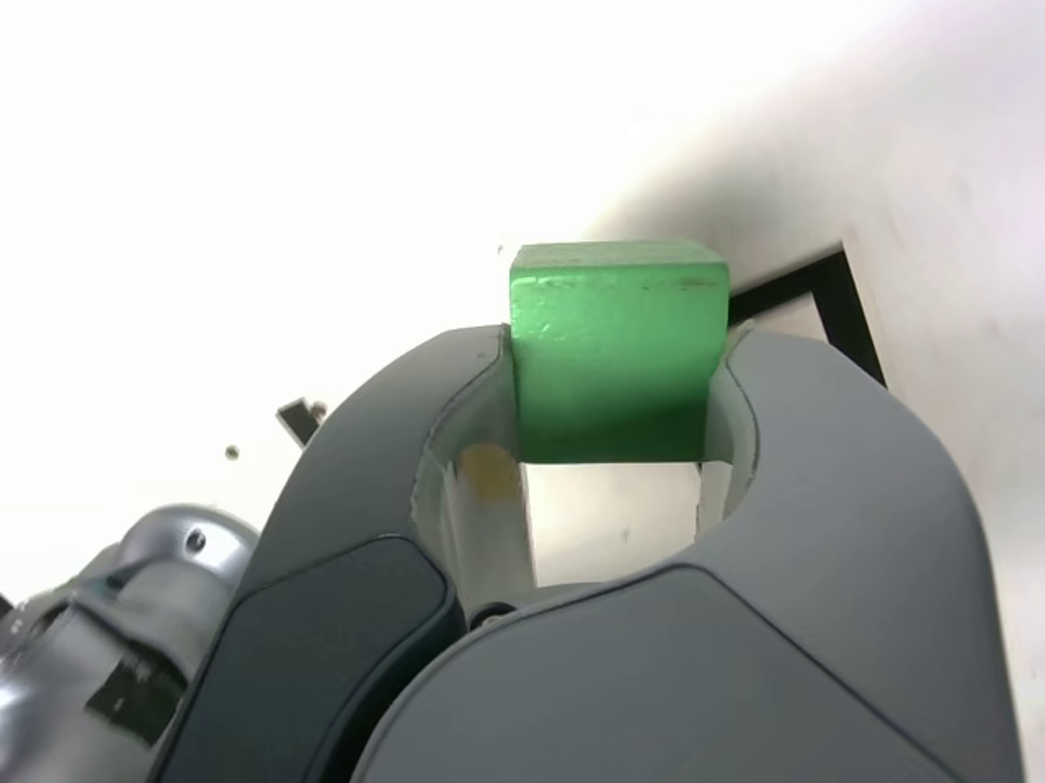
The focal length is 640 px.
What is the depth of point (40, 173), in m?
0.30
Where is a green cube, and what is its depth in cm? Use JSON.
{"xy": [618, 322], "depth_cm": 10.6}
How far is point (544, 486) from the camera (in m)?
0.35
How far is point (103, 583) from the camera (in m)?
0.35
